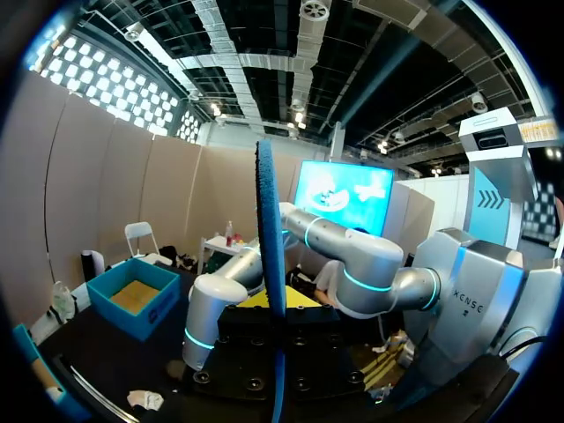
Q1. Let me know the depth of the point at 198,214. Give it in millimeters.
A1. 2606 mm

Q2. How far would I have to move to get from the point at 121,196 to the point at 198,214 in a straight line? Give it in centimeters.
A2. 122.3 cm

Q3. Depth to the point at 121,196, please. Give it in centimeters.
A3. 161.3 cm

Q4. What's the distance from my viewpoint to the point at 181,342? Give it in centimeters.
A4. 51.0 cm

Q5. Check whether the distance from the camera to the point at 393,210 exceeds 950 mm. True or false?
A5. True

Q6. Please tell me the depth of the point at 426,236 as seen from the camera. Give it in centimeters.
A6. 227.2 cm

